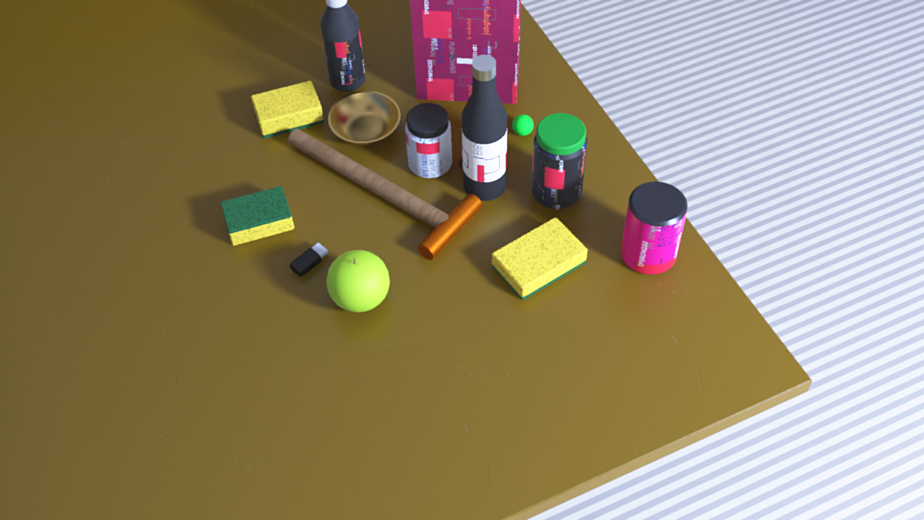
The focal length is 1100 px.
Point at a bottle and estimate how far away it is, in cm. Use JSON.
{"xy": [484, 133], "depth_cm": 143.1}
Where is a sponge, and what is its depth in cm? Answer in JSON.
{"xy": [287, 109], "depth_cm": 160.5}
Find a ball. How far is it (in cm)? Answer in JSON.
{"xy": [522, 125], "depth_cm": 158.8}
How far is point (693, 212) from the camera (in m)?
2.516
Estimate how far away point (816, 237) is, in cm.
246.7
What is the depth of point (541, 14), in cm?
293.5
